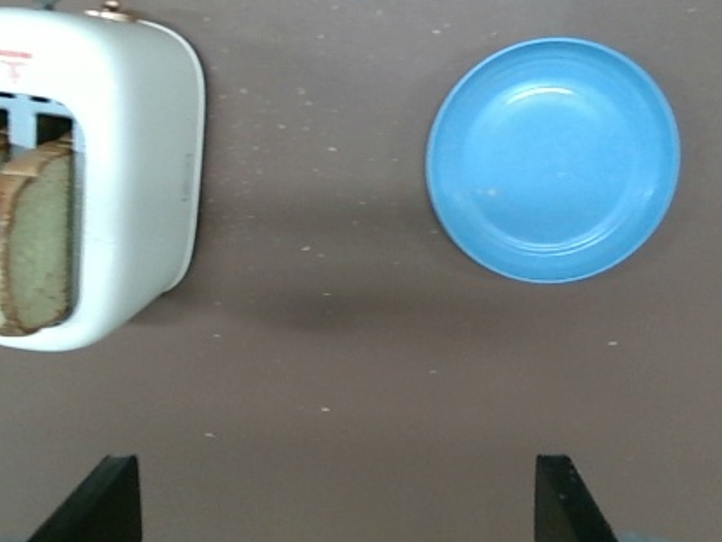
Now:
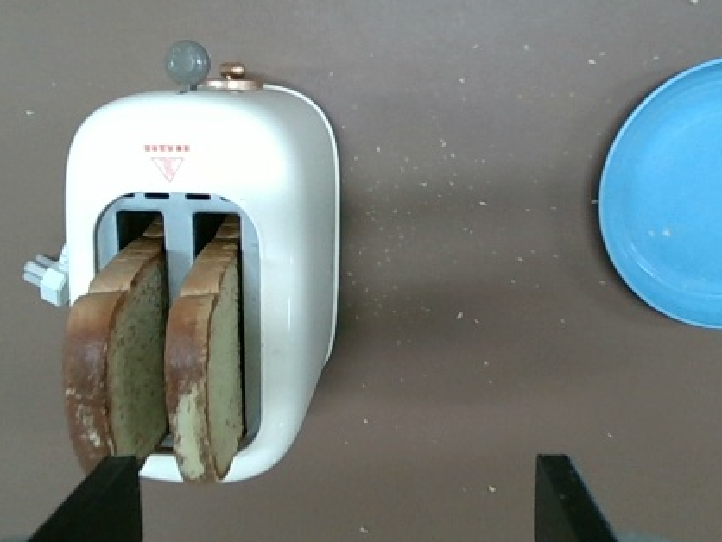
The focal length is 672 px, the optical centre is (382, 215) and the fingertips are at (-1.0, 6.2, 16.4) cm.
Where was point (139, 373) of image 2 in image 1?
out of view
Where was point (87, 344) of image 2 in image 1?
out of view
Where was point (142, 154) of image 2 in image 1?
out of view
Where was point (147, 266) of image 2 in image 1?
out of view
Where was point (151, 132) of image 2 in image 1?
[1, 38]
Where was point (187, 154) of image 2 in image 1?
[29, 61]
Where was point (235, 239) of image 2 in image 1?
[69, 140]
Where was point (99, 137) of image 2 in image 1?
out of view
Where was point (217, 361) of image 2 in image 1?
[28, 233]
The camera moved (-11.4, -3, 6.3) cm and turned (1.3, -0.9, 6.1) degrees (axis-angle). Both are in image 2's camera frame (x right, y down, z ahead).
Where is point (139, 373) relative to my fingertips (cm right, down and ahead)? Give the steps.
Match in image 1: out of view, so can't triangulate
Estimated depth ~ 33.4 cm
Right of the camera = (x - centre x) * depth / focal length = (139 - 382) * 33.4 / 672 = -12.1 cm
Down from the camera = (y - centre y) * depth / focal length = (373 - 215) * 33.4 / 672 = 7.9 cm
From the fingertips = (right, down, depth) - fingertips = (-12.1, 7.9, 33.4) - (-1.0, 6.2, 16.4) = (-11.1, 1.7, 17.0) cm
If I closed now, would that point be between the fingertips? no
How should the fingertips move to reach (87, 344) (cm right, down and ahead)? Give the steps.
Match in image 1: out of view, so can't triangulate
Estimated depth ~ 29.2 cm
Right of the camera ~ -13.0 cm
Down from the camera ~ 5.6 cm
From the fingertips = (right, down, depth) - fingertips = (-13.0, 5.6, 29.2) - (-1.0, 6.2, 16.4) = (-12.0, -0.6, 12.8) cm
If I closed now, would that point be between the fingertips? no
